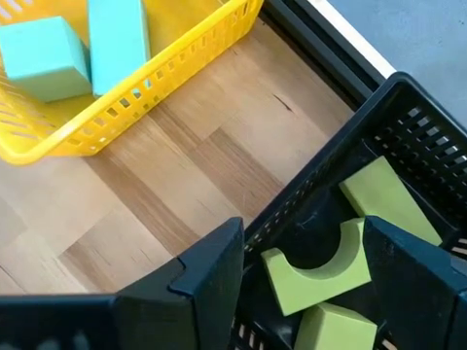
Distance from the fingertips to the black bin near (466,185): 112 mm.
